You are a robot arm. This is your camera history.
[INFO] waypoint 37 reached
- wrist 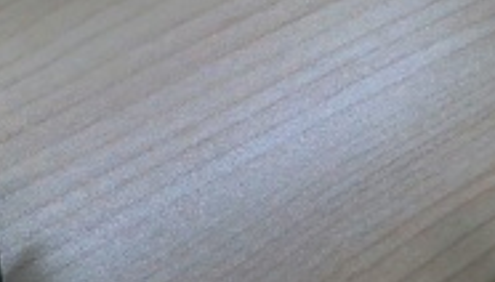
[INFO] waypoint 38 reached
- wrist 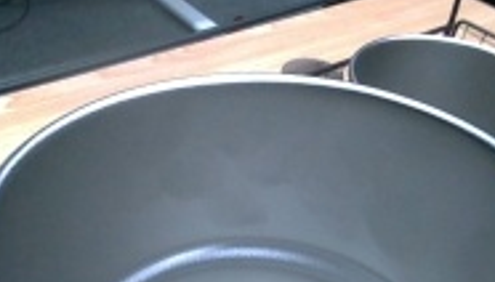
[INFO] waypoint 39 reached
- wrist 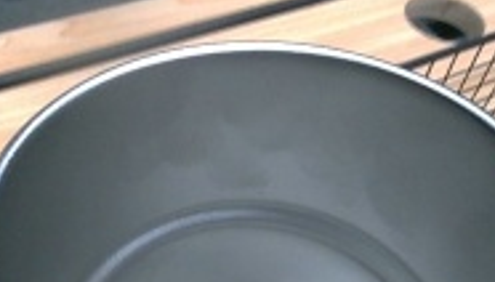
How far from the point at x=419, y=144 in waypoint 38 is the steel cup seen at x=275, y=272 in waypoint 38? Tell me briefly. ~0.044 metres
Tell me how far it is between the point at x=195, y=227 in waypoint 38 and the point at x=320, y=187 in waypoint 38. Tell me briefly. Around 0.027 metres, point to point.
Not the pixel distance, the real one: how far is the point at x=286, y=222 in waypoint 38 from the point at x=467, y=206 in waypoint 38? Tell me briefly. That's roughly 0.038 metres.
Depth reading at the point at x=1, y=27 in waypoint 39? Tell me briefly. Its depth is about 1.278 metres.
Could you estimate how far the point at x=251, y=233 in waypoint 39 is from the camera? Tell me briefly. That's 0.122 metres.
